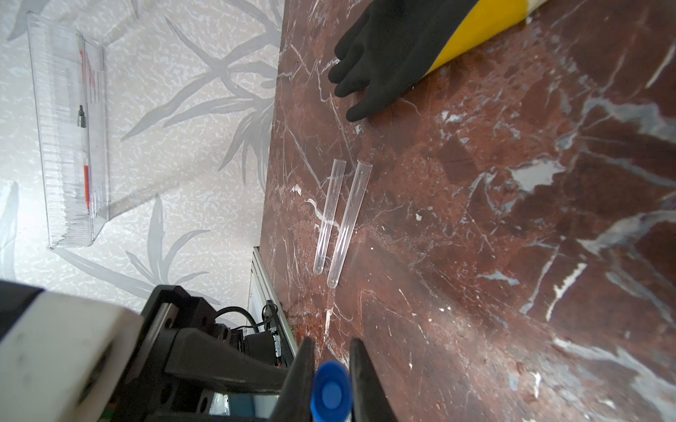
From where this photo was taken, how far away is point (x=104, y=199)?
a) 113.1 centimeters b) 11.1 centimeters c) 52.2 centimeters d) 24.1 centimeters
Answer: c
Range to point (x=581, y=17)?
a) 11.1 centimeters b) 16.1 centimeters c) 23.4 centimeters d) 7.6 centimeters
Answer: a
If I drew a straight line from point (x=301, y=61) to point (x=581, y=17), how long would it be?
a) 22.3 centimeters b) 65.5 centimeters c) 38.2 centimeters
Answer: c
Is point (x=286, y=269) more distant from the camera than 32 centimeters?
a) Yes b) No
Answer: a
